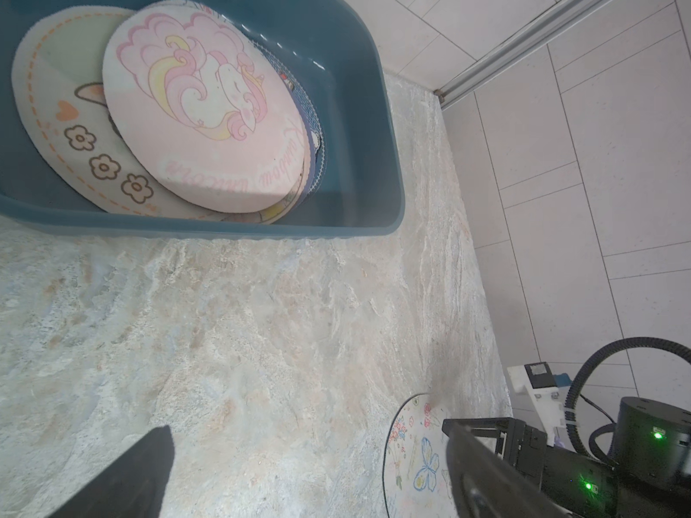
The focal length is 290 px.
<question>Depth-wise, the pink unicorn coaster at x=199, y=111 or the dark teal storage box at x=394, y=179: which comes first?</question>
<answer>the pink unicorn coaster</answer>
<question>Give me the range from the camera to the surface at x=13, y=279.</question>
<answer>0.154 metres</answer>
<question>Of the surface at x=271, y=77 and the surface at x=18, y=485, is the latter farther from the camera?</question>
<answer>no</answer>
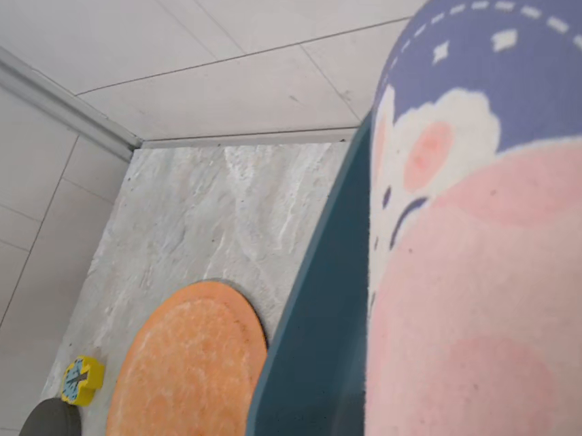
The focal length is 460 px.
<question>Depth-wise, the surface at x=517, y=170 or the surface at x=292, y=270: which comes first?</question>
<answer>the surface at x=517, y=170</answer>
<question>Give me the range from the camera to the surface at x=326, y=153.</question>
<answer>0.415 metres</answer>
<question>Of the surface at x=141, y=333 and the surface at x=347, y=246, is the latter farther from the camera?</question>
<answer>no</answer>
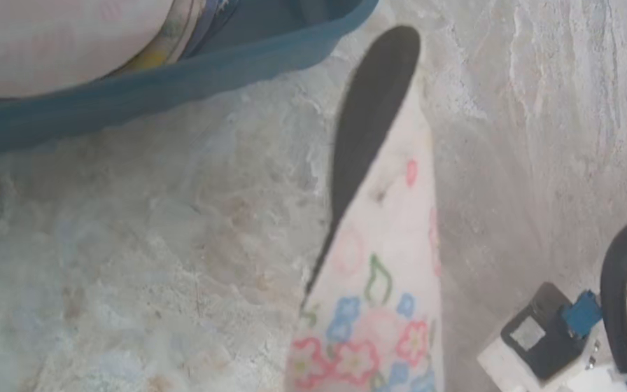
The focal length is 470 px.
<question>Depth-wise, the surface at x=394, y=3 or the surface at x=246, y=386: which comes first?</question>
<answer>the surface at x=246, y=386</answer>
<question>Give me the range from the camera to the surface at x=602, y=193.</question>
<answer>0.368 metres</answer>
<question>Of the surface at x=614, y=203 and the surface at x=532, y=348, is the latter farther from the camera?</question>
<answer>no</answer>
